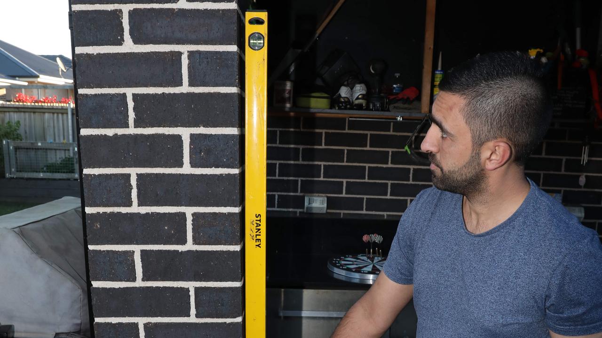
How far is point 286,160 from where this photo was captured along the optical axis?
2480mm

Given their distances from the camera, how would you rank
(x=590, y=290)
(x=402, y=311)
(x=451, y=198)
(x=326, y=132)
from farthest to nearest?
1. (x=326, y=132)
2. (x=402, y=311)
3. (x=451, y=198)
4. (x=590, y=290)

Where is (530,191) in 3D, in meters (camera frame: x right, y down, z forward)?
(0.59, 0.06, 1.03)

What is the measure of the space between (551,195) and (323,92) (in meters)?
1.53

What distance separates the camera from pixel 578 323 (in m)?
0.88

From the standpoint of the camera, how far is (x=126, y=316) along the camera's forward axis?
1029 mm

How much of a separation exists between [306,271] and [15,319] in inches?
47.6

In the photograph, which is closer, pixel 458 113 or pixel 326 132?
pixel 458 113

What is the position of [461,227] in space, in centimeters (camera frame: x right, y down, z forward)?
(45, 16, 112)

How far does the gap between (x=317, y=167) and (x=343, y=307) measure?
905mm

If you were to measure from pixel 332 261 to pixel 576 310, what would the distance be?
1.32 m

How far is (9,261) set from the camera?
137 centimetres

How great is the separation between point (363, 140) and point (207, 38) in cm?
165

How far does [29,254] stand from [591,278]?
1.66 m

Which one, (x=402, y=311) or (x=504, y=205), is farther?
(x=402, y=311)

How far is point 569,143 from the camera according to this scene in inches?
97.2

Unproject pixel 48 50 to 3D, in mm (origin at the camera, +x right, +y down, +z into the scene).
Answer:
(-6808, -3192, 10750)

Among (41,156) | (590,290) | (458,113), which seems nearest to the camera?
(590,290)

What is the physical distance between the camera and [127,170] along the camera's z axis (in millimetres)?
991

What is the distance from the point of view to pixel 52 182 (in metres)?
6.05

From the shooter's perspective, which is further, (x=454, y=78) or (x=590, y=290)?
(x=454, y=78)

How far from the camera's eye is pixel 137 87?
97cm

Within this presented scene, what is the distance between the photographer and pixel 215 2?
3.11ft
